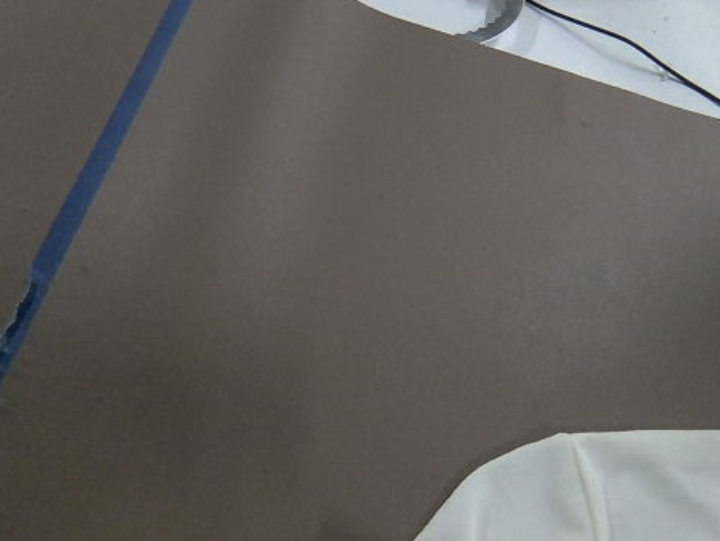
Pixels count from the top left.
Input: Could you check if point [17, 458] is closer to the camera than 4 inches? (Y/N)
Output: N
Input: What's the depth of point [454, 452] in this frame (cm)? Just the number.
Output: 27.7
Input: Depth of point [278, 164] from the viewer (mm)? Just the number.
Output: 327
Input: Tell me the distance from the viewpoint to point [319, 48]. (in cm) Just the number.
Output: 36.4
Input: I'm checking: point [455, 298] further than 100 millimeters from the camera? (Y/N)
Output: Y
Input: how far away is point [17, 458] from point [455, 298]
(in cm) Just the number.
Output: 17.9
